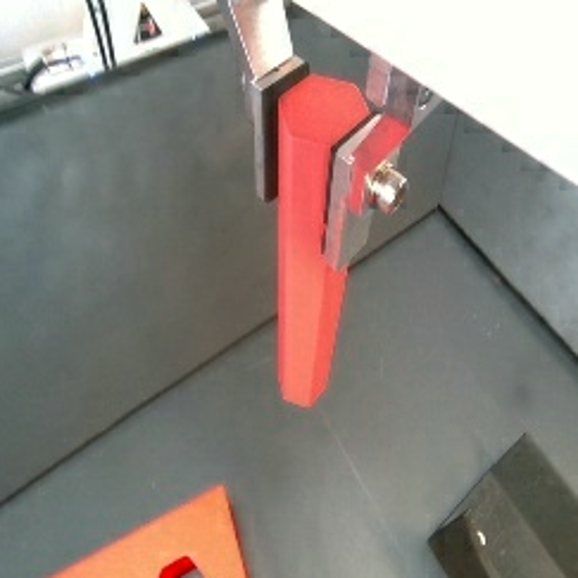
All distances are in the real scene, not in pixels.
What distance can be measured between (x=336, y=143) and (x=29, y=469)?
344 mm

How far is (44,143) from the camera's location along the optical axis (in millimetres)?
297

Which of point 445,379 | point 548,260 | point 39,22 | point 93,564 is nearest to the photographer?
point 93,564

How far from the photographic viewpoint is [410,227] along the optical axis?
1.563 ft

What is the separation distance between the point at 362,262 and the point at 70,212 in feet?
1.00

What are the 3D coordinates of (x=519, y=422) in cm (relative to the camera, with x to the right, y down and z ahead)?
(22.6, 9.8, 36.3)

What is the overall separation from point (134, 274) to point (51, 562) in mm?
188

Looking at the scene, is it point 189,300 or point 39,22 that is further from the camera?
point 39,22

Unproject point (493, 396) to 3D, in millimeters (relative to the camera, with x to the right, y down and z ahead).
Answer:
(206, 81, 375)

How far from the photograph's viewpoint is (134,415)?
0.35 metres

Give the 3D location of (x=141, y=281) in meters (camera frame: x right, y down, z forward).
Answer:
(-0.135, -0.005, 0.339)

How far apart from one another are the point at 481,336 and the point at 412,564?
198 mm

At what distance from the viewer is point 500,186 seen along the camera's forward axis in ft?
1.44

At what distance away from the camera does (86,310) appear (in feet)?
1.06

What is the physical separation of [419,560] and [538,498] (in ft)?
0.35

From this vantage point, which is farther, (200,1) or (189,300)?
(200,1)

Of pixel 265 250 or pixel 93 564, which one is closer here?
pixel 93 564

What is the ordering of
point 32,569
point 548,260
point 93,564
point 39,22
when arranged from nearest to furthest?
point 93,564 → point 32,569 → point 548,260 → point 39,22

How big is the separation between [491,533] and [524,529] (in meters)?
0.03

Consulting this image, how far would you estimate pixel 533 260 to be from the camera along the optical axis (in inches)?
16.43

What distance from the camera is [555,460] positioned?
13.67 inches

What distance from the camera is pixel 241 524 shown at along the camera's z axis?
31.4 cm

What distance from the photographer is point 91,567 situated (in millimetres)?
253
